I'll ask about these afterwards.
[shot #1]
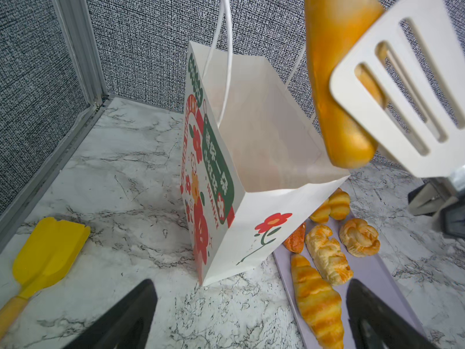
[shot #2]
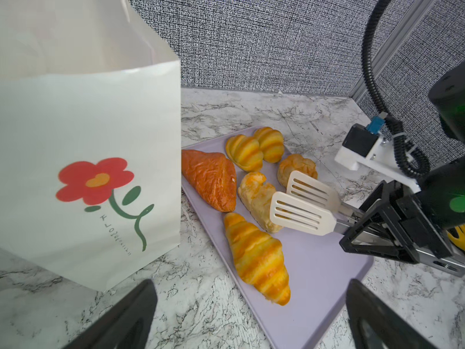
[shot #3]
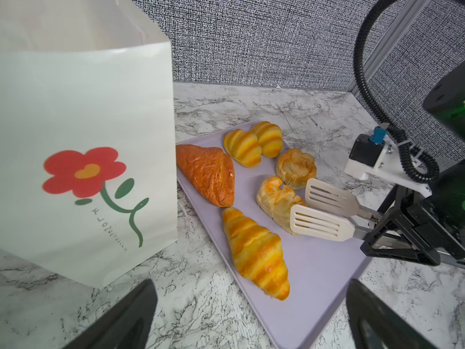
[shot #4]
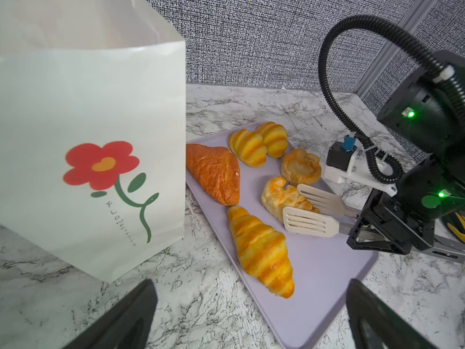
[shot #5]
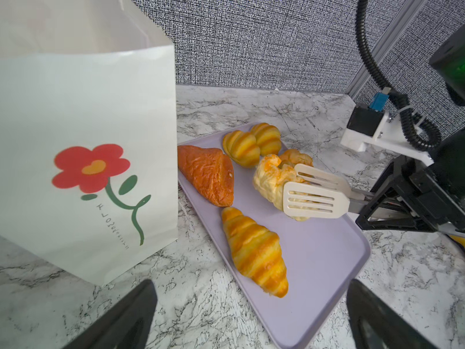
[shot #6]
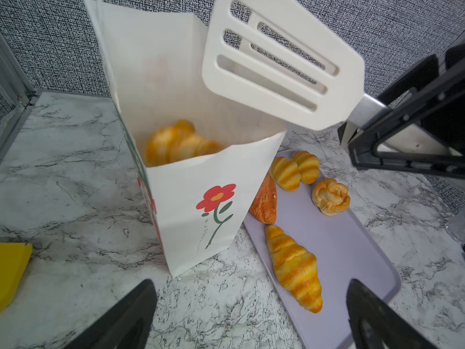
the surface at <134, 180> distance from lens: 40cm
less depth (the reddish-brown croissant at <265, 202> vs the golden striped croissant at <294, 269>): the golden striped croissant
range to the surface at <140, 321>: 9cm
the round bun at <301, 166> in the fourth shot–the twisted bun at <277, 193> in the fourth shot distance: 8cm
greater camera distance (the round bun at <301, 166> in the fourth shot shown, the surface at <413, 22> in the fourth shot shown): the surface at <413, 22> in the fourth shot shown
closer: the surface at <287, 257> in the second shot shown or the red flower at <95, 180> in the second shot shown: the red flower at <95, 180> in the second shot shown
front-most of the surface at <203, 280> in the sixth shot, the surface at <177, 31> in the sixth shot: the surface at <177, 31> in the sixth shot
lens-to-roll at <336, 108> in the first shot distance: 9cm
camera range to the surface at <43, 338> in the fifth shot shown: 23cm
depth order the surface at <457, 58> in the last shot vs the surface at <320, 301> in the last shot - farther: the surface at <320, 301> in the last shot
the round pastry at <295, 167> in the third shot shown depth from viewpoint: 38cm
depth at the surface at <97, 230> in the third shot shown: 17cm
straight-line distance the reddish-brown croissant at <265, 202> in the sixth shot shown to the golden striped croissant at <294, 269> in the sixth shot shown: 13cm
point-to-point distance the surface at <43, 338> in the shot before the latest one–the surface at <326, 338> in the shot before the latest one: 36cm
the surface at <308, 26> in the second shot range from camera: 55cm
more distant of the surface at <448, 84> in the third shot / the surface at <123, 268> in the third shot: the surface at <123, 268> in the third shot
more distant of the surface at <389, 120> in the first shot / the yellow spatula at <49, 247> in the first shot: the yellow spatula at <49, 247> in the first shot
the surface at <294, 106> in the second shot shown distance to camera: 62cm
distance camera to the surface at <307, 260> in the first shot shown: 37cm
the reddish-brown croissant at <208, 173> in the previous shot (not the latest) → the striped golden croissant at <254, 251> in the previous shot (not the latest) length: 14cm
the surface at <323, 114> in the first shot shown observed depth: 10cm
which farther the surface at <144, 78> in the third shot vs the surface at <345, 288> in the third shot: the surface at <345, 288> in the third shot
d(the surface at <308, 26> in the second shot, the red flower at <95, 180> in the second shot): 66cm
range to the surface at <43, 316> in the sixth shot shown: 27cm
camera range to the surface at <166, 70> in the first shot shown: 54cm
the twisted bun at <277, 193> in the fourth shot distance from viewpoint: 34cm
